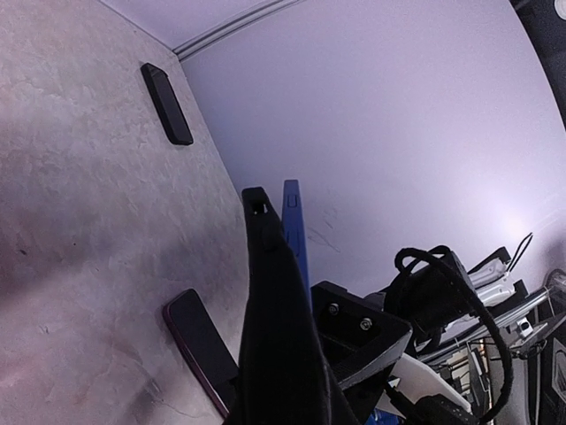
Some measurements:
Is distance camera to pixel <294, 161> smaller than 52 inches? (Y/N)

Y

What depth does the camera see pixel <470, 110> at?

26.6 inches

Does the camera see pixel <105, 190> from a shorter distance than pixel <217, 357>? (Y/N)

Y

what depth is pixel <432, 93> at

26.8 inches

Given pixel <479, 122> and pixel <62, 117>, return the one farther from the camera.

Pixel <479, 122>

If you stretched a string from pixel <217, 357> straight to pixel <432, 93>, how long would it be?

28.9 inches

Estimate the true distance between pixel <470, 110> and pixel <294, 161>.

18.8 inches

